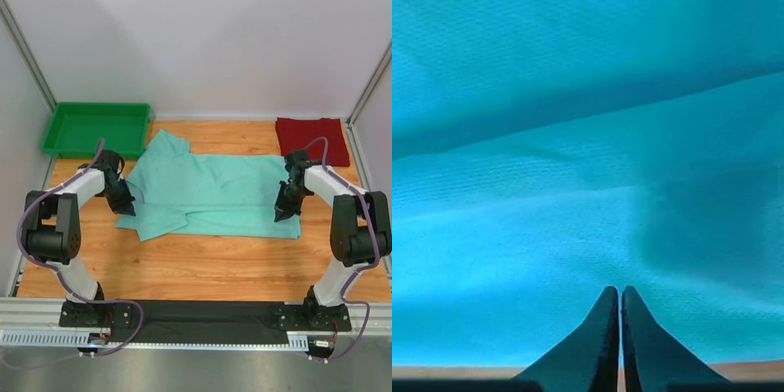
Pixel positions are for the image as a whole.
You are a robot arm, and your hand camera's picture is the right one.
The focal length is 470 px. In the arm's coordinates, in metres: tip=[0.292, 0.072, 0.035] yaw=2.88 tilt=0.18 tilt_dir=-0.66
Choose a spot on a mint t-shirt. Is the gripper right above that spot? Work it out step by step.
Mint t-shirt: pixel (727, 225)
Spot straight below the gripper: (627, 270)
Error right in the picture ≈ 0.030 m
Error up in the picture ≈ 0.024 m
Picture right, in the arm's axes = (cos(yaw), sin(yaw)) = (cos(2.88), sin(2.88)) = (-0.966, 0.259)
Picture up, in the arm's axes = (-sin(yaw), cos(yaw)) = (-0.259, -0.966)
Move = error right × picture right + error up × picture up = 0.030 × (-0.966, 0.259) + 0.024 × (-0.259, -0.966) = (-0.035, -0.015) m
Goal = tip + move = (0.292, 0.072) + (-0.035, -0.015) = (0.257, 0.057) m
Length of the move = √((-0.035)² + (-0.015)²) = 0.038 m
Lined up (within 0.02 m)? 0.038 ≥ 0.02, so no
